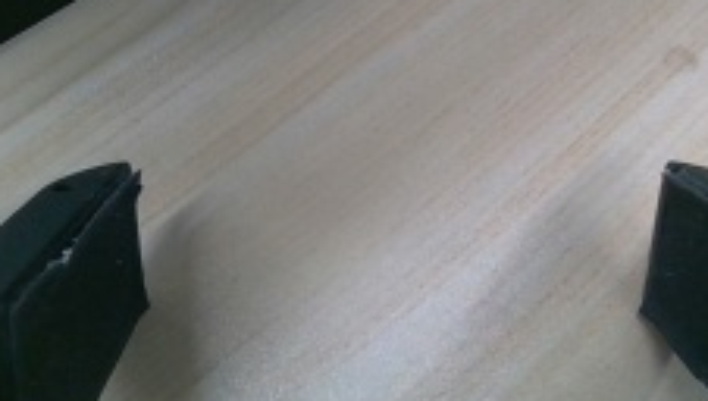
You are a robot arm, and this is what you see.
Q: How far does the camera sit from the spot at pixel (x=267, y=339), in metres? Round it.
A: The spot at pixel (x=267, y=339) sits about 0.10 metres away.
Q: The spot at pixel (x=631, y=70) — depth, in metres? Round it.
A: It's roughly 0.12 metres from the lens.
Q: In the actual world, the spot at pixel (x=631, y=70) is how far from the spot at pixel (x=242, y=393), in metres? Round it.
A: Estimated: 0.09 metres.
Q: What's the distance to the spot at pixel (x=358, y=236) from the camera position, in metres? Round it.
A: About 0.11 metres.
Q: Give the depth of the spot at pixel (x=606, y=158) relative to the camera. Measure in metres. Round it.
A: Around 0.12 metres.
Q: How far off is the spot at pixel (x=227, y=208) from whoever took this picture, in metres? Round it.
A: It's 0.11 metres away.
